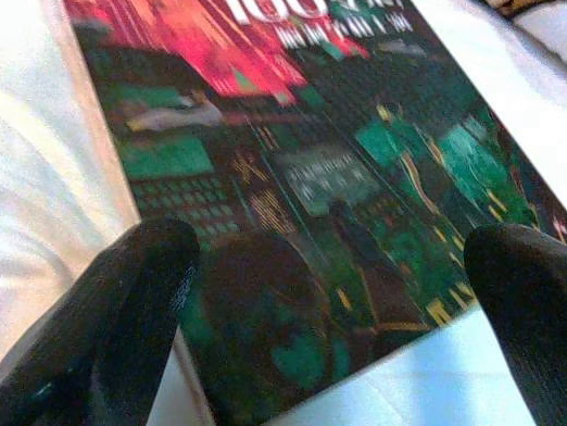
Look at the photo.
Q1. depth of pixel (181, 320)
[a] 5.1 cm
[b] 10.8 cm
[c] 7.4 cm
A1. b

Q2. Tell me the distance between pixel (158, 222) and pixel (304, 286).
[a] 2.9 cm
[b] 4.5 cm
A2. b

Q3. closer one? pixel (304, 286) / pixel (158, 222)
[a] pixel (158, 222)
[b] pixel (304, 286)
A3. a

